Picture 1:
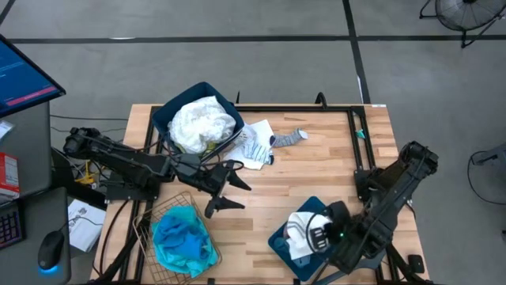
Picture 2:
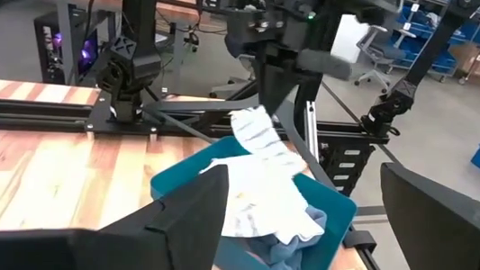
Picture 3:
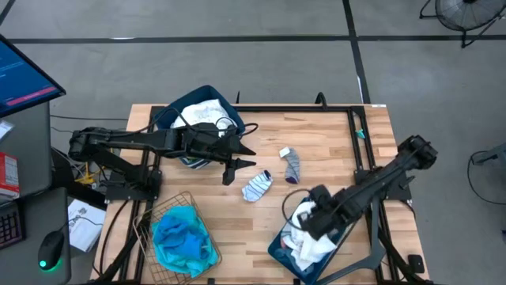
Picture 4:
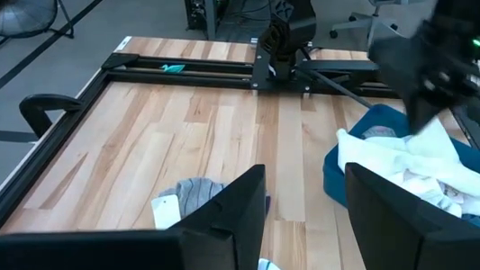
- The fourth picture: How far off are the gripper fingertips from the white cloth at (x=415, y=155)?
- Roughly 0.354 meters.
